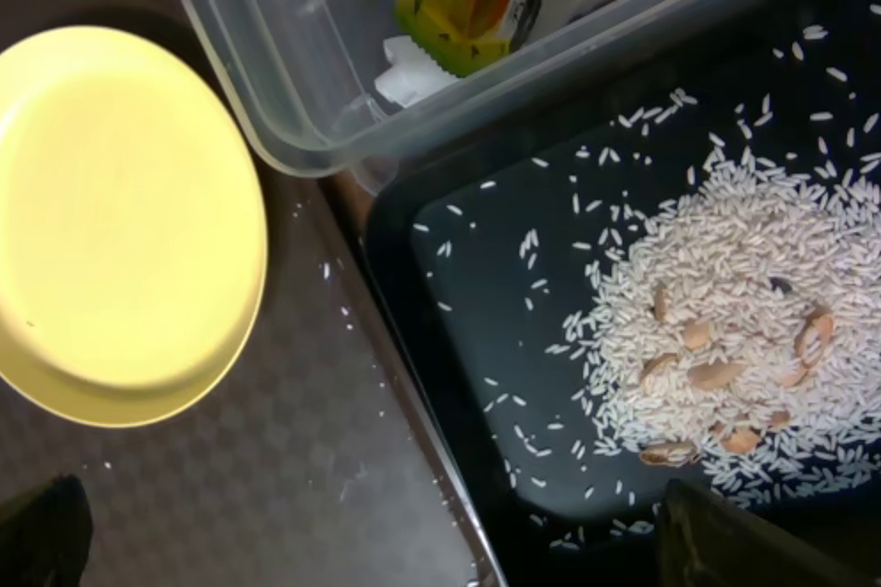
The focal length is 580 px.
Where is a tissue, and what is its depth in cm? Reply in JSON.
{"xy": [413, 71], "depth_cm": 19.9}
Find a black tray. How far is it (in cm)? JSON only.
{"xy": [444, 304], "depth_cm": 24.8}
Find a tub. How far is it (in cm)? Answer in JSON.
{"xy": [247, 89], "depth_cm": 15.5}
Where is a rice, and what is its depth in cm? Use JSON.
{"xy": [725, 337], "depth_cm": 22.0}
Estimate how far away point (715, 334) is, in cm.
22.1
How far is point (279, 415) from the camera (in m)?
0.279
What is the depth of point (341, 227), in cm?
25.4
